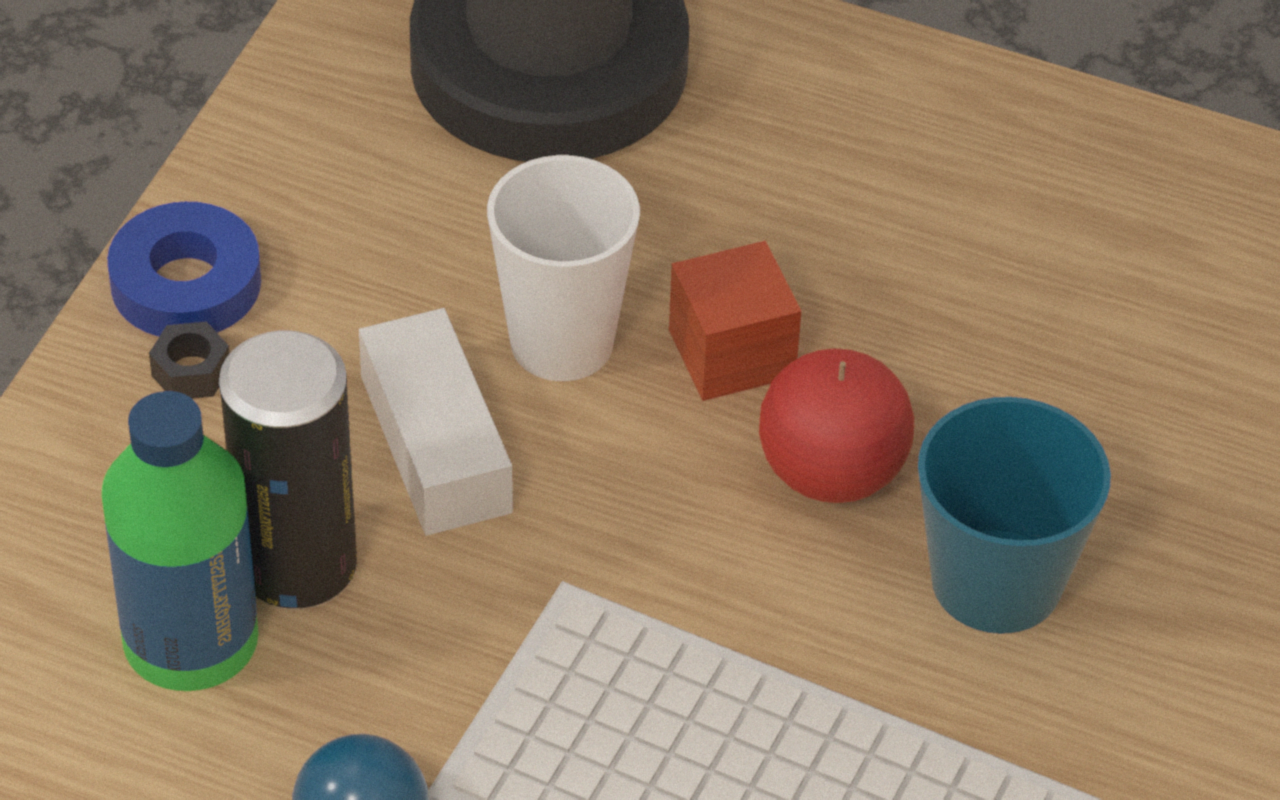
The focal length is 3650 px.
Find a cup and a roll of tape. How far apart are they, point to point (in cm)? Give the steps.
Cup: pixel (562, 295), depth ≈ 164.6 cm
Roll of tape: pixel (177, 241), depth ≈ 173.8 cm
Offset in the image plane ≈ 18.7 cm
Depth offset = 173.8 − 164.6 = 9.2 cm
Straight-line distance = √(offset in the image plane² + depth offset²) = √(18.7² + 9.2²) = 20.8 cm
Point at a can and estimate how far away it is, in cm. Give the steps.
Pixel: (293, 465)
Edges: (243, 472), (351, 466)
Apparent span = √((351 − 243)² + (472 − 466)²) = 108 px
Physical span ≈ 4.7 cm
Distance = focal length × physical span ÷ apparent span = 3650 × 4.7 ÷ 108 = 158.8 cm
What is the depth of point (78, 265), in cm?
257.4
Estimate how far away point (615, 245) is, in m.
1.636
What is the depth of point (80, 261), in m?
2.576
